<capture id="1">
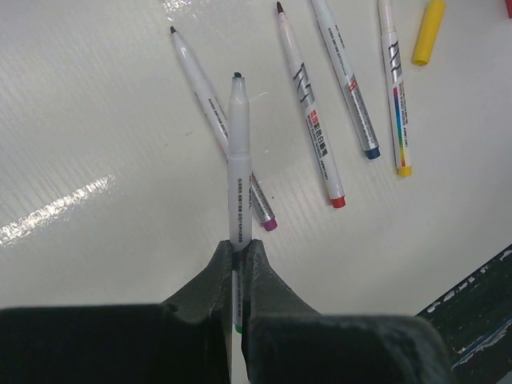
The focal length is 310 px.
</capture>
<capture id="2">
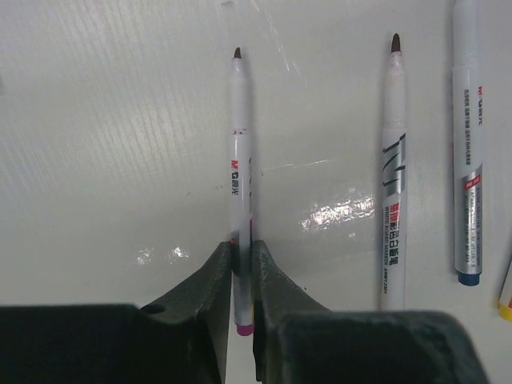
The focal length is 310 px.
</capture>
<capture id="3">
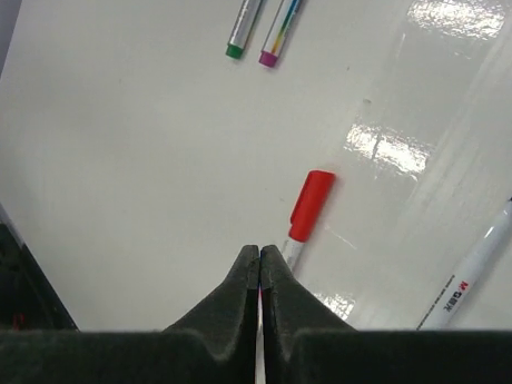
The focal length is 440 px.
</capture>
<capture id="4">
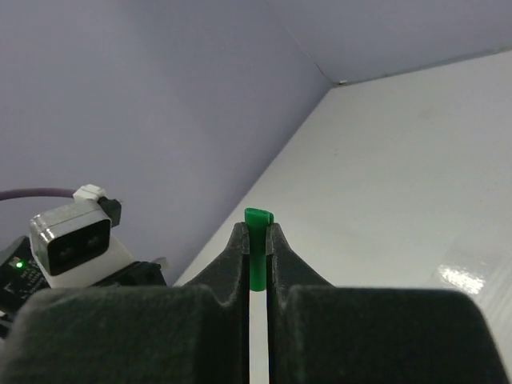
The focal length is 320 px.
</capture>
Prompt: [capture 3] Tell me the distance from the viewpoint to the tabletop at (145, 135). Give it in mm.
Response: 363

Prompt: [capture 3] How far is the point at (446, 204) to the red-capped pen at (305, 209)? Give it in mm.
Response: 74

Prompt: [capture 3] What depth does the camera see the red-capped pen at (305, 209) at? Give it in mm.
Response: 242

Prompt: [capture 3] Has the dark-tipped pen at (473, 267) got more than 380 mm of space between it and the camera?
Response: no

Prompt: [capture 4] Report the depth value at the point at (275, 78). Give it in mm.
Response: 823

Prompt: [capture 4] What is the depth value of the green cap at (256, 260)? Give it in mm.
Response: 121

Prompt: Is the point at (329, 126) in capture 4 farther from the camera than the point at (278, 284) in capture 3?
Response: yes

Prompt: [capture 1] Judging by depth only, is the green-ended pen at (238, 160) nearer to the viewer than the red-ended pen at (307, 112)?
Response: yes

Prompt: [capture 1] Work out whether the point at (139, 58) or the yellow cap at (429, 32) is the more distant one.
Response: yellow cap at (429, 32)

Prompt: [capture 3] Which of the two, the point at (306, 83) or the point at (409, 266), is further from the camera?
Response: point at (306, 83)

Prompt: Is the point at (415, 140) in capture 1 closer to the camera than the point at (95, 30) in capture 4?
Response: yes

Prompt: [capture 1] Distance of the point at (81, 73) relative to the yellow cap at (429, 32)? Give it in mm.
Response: 223

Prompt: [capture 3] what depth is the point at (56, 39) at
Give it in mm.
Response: 502

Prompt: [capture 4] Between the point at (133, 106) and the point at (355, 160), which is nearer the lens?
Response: point at (355, 160)

